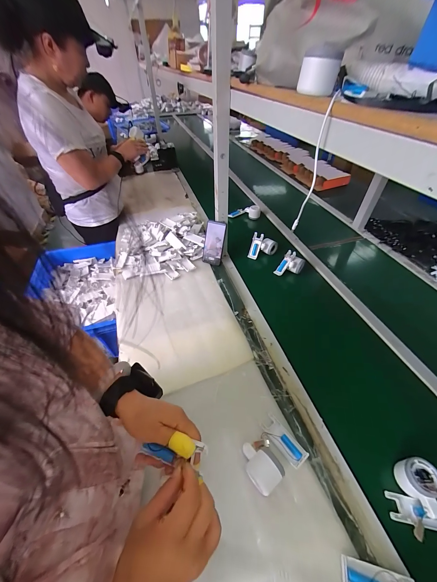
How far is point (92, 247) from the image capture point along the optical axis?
1.097 meters

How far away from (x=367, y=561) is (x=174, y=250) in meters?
0.891

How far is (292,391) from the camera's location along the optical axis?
566mm

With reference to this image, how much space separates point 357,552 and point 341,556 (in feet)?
0.098

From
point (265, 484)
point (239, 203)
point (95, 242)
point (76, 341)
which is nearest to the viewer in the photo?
point (76, 341)

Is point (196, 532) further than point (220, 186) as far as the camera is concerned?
No

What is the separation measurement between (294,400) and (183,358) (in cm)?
30.3

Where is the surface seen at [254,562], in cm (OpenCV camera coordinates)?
(6.1, 46.3, 38.9)

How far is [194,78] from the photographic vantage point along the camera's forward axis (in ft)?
2.614

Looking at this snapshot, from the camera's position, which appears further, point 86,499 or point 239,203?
point 239,203

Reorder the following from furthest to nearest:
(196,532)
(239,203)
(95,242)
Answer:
(239,203), (95,242), (196,532)

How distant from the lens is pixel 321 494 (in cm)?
43.1

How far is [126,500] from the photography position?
364 mm

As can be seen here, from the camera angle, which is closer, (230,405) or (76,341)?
(76,341)

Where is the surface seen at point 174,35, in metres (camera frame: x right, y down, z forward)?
(-0.215, -1.258, 1.125)

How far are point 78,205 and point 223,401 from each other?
3.221ft

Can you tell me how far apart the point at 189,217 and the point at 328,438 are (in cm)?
99.7

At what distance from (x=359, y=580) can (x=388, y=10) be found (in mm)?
926

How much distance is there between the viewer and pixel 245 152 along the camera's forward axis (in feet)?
6.380

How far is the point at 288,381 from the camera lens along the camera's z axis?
23.00 inches

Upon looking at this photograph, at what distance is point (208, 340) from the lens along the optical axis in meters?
0.656

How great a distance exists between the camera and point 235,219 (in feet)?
3.843

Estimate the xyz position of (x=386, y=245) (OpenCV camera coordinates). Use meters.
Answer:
(0.737, -0.199, 1.003)
